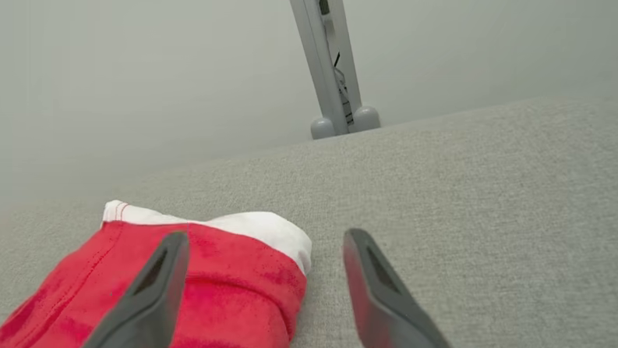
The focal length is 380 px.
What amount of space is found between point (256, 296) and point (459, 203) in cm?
14.0

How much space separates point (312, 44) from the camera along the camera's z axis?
0.575 metres

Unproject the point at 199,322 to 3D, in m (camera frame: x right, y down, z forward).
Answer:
(-0.048, 0.065, 0.158)

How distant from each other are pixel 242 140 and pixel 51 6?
0.351m

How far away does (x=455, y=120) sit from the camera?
13.34 inches

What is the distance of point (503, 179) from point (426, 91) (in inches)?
15.37

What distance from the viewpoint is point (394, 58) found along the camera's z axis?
587 mm

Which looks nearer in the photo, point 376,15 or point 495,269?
point 495,269

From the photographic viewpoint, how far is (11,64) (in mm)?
600

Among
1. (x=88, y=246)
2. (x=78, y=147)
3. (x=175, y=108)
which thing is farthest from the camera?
(x=78, y=147)

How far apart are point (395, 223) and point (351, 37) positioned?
401 mm

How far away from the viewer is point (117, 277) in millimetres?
189

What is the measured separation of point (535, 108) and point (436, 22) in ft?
0.891

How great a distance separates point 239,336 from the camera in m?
0.153

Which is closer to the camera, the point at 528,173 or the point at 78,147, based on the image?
the point at 528,173

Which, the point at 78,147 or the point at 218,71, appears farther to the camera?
the point at 78,147

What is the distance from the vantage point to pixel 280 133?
2.177 feet

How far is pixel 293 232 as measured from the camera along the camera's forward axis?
0.666 ft

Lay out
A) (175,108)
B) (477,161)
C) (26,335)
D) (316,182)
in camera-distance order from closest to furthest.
(26,335) < (477,161) < (316,182) < (175,108)

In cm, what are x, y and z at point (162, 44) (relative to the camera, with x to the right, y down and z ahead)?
(-22.3, -19.6, 57.7)

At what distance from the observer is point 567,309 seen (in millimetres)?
173

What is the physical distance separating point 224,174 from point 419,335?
298mm

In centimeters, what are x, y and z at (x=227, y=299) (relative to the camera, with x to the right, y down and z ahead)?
(-3.7, 5.6, 16.6)
